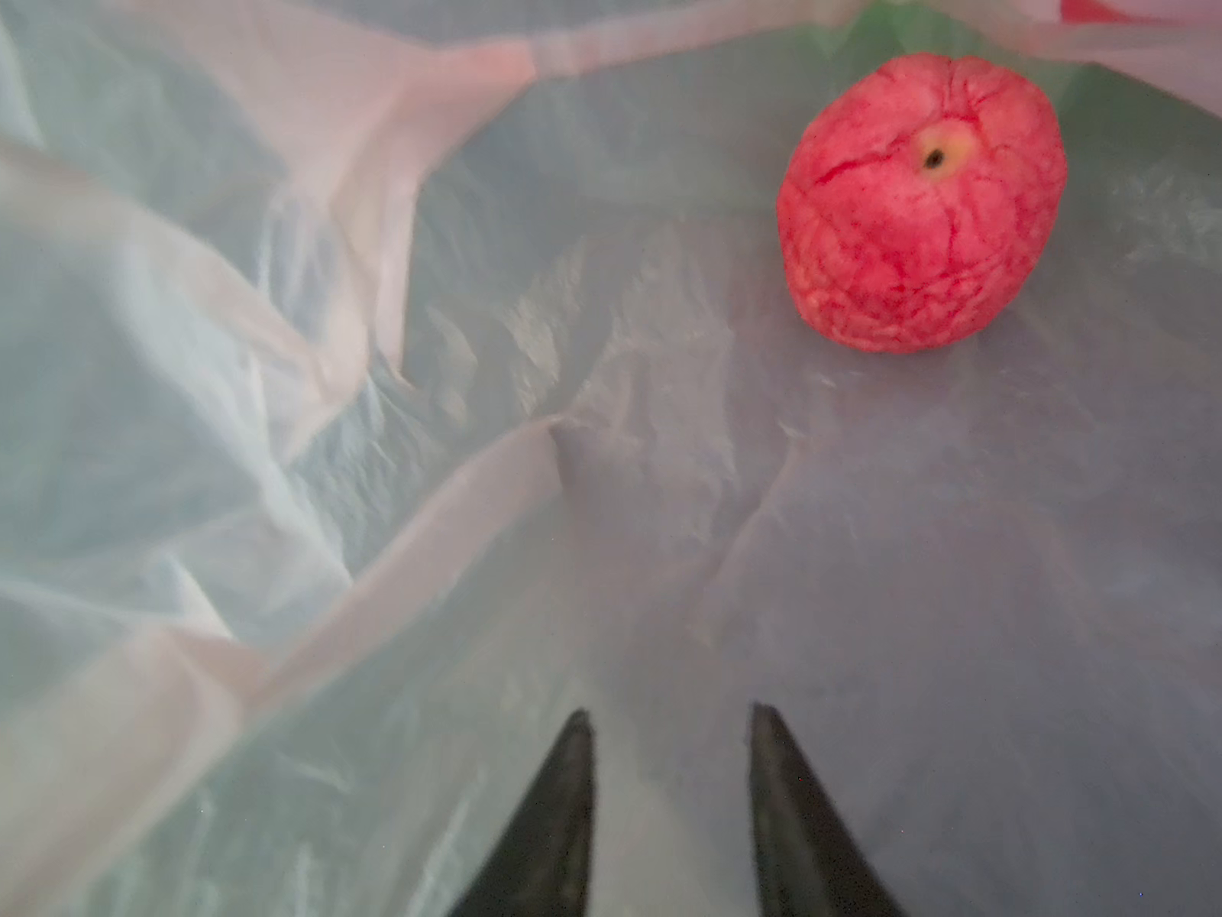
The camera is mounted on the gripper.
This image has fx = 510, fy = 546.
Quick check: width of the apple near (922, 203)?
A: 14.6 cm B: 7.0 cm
B: 7.0 cm
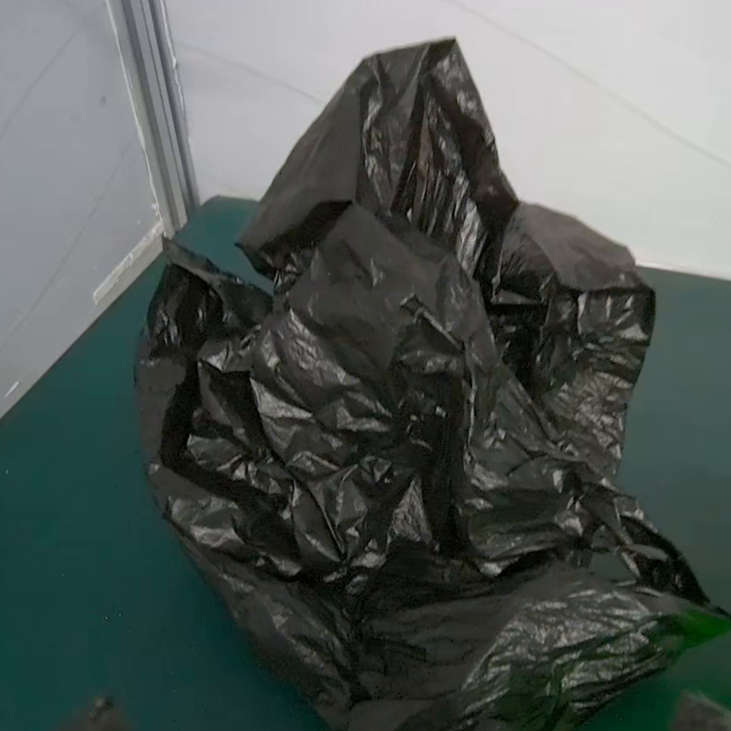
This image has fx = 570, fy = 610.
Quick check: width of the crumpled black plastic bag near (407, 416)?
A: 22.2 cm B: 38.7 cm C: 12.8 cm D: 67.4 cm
A: 22.2 cm
